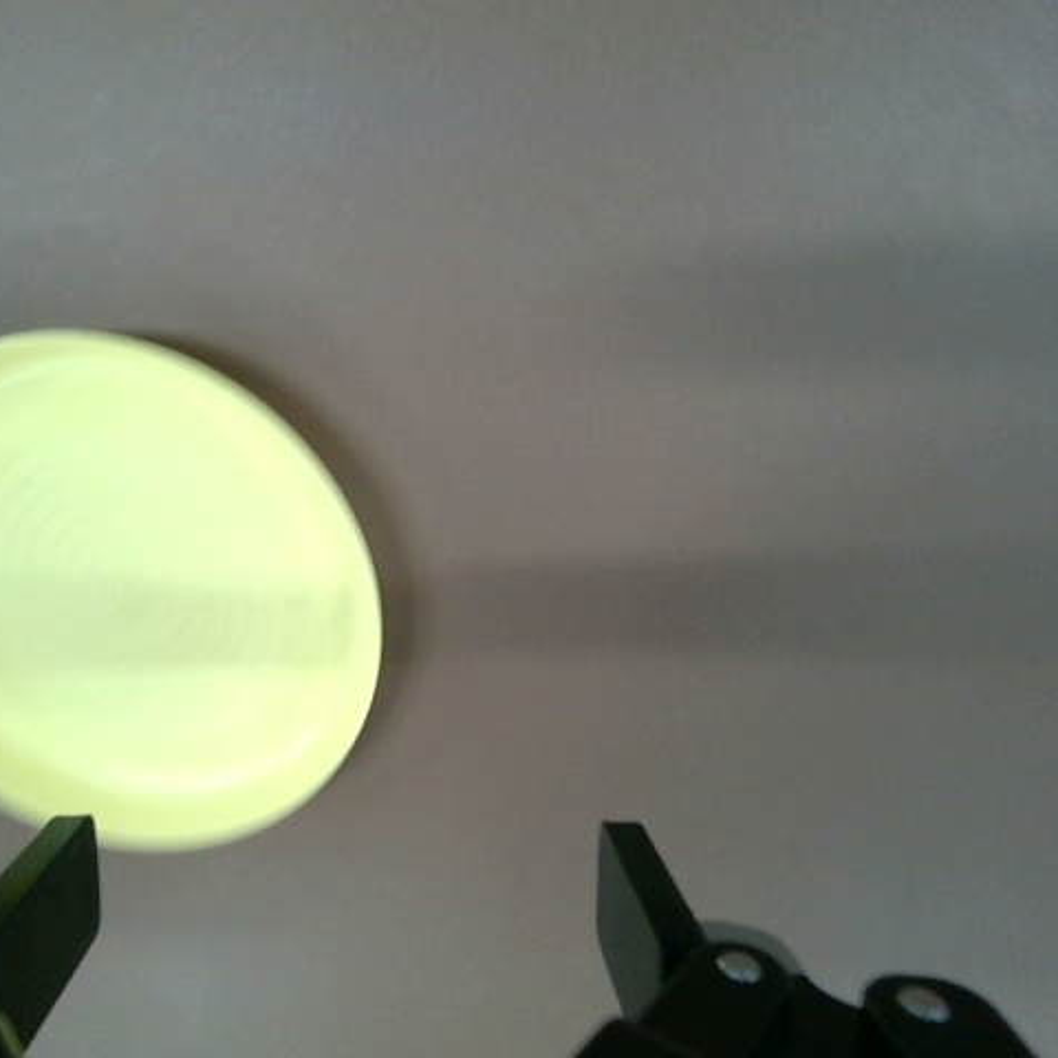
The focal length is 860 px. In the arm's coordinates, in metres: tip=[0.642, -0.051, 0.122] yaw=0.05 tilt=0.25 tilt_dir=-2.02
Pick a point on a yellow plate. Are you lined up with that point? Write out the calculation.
Yellow plate: at (106, 589)
Where the gripper would land: (422, 589)
Gap right in the picture ≈ -0.108 m
Gap up in the picture ≈ -0.003 m
Picture right, in the arm's axes = (cos(yaw), sin(yaw)) = (cos(0.05), sin(0.05)) = (0.999, 0.050)
Picture up, in the arm's axes = (-sin(yaw), cos(yaw)) = (-0.050, 0.999)
Move = gap right · picture right + gap up · picture up = -0.108 · (0.999, 0.050) + (-0.003) · (-0.050, 0.999) = (-0.108, -0.008) m
Goal = tip + move = (0.642, -0.051) + (-0.108, -0.008) = (0.534, -0.059) m
Distance to move = √((-0.108)² + (-0.008)²) = 0.108 m
Lined up (within 0.02 m)? 0.108 ≥ 0.02, so no
